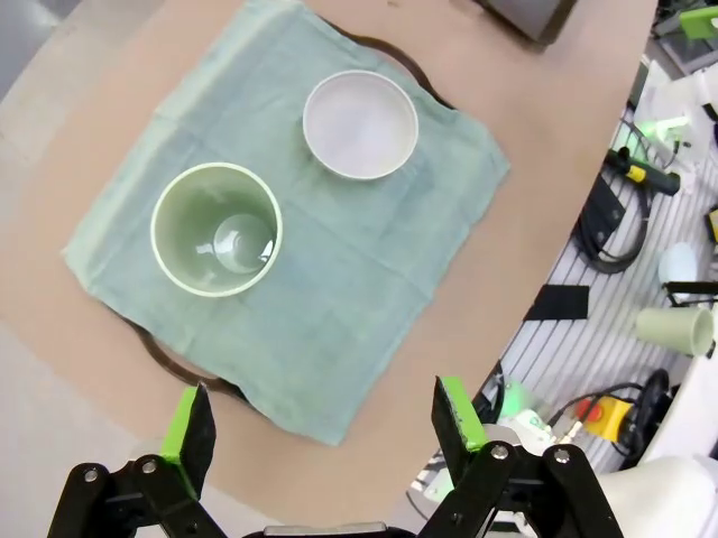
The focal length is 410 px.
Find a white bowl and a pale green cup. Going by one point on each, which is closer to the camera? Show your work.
White bowl: pixel (360, 118), depth ≈ 41.5 cm
Pale green cup: pixel (679, 330), depth ≈ 55.2 cm
Compare the depths: 41.5 < 55.2
Answer: white bowl
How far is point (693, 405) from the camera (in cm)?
65.0
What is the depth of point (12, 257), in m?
0.365
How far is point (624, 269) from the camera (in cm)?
65.8
